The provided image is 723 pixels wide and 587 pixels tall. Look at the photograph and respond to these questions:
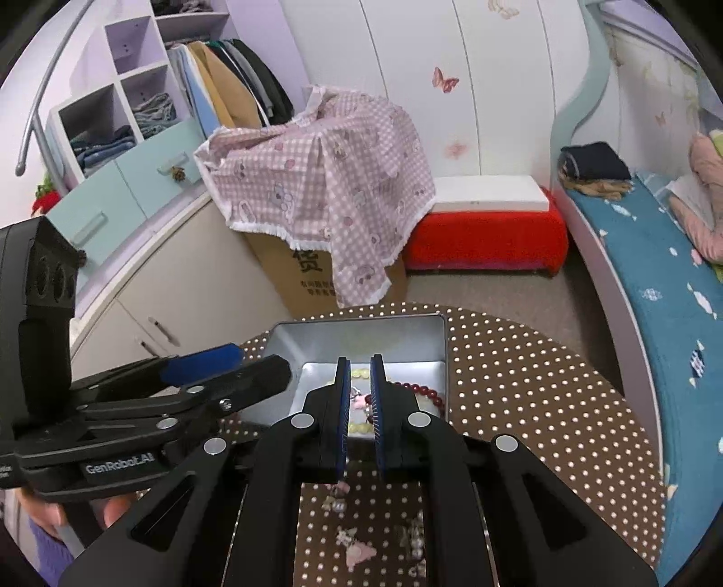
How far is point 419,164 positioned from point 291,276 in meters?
0.704

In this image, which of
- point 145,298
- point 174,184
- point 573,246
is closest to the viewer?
point 145,298

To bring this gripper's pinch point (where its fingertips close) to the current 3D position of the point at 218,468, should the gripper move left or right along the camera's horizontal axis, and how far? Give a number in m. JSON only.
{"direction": "left", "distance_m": 0.037}

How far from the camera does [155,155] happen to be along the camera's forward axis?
641mm

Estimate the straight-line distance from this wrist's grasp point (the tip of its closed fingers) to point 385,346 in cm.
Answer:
10.7

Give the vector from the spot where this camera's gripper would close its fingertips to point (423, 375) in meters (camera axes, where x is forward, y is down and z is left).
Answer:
(0.106, 0.029, -0.057)

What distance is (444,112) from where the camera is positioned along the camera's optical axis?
3.393 ft

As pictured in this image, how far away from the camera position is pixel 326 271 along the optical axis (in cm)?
95.0

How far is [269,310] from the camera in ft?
3.630

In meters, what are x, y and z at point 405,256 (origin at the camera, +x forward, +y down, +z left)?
(1.267, -0.204, -0.224)

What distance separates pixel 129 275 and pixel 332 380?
668 mm

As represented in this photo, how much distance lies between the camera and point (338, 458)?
0.068 meters

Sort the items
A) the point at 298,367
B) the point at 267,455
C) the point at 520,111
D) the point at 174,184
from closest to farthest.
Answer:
the point at 267,455, the point at 298,367, the point at 174,184, the point at 520,111

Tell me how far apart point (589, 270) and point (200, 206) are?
1.373 m

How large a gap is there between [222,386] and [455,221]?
112.9cm

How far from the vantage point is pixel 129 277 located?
0.557 metres

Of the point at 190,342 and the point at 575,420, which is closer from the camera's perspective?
the point at 575,420

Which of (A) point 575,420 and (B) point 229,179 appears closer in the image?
(A) point 575,420

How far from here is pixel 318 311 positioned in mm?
1135

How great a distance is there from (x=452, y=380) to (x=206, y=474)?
21.1 cm

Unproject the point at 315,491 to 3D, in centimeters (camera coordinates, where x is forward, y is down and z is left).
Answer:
(18.5, 15.4, 3.3)

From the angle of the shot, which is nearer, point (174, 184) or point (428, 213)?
point (174, 184)

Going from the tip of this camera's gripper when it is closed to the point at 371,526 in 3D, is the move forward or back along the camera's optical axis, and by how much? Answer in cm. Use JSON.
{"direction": "forward", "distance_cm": 2.6}

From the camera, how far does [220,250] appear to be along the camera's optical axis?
0.854m

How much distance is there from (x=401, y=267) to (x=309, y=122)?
0.777 m

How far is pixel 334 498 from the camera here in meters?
0.178

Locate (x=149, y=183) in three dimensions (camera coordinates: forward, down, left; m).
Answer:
(0.648, -0.372, 0.655)
